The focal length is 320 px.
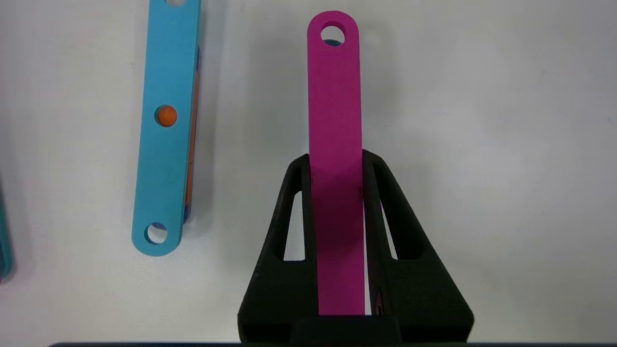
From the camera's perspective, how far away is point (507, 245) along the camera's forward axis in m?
0.161

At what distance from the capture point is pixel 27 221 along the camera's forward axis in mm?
141

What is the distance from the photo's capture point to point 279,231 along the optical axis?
0.100m

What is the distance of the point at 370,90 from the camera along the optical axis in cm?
15.1

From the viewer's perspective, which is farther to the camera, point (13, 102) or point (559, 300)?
point (559, 300)

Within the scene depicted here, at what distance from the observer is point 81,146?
141 mm

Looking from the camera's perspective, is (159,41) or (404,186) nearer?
(159,41)

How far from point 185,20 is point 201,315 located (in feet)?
0.439

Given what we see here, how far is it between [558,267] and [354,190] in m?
0.127

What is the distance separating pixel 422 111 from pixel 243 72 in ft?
0.287

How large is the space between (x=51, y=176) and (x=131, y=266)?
54 millimetres

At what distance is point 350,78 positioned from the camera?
0.402 ft

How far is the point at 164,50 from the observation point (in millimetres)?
131

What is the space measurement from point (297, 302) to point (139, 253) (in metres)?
0.104

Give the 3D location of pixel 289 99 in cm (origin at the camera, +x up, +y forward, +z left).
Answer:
(3.7, 14.8, 1.0)

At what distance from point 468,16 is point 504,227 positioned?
0.108 meters

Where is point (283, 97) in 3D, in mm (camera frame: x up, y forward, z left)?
(38, 148, 13)

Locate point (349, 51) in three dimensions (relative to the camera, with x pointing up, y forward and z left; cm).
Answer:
(4.9, 12.2, -1.5)

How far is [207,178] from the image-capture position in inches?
5.78

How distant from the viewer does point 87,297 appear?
14.5 centimetres
